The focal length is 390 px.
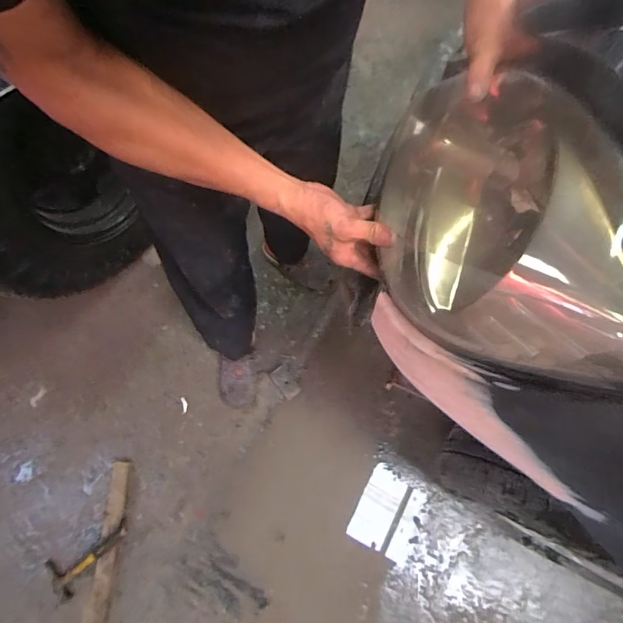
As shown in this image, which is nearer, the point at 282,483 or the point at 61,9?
the point at 61,9

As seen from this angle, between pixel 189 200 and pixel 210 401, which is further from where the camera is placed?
pixel 210 401

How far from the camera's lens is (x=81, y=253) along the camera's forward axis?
1001mm

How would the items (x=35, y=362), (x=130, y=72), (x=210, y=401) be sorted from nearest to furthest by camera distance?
(x=130, y=72)
(x=210, y=401)
(x=35, y=362)

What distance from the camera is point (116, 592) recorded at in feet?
3.232

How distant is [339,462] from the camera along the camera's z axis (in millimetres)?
1081

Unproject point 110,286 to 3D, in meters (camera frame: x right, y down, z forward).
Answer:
(-0.610, -0.077, 1.193)

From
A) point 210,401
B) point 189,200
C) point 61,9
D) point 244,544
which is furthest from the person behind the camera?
point 210,401

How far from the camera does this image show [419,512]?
1.031 metres

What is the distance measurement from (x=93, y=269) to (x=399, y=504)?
1024 millimetres

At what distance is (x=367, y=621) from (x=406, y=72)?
1.696 metres

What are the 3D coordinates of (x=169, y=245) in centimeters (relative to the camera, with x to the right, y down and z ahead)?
(-23.5, -10.8, 65.1)

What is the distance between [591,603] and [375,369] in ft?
2.587

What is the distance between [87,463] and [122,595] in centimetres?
33.9

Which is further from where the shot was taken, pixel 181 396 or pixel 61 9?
pixel 181 396

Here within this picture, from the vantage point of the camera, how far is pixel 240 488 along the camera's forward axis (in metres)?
1.040

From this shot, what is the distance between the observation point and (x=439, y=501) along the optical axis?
104.2 centimetres

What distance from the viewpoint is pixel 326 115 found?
64.3cm

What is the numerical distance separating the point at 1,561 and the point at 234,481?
2.484 ft

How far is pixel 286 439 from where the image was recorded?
3.602 ft

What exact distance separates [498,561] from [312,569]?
0.473 meters

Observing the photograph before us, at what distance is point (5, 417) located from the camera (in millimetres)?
1142

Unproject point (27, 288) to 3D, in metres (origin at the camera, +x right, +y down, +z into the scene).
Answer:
(-0.632, -0.051, 0.876)
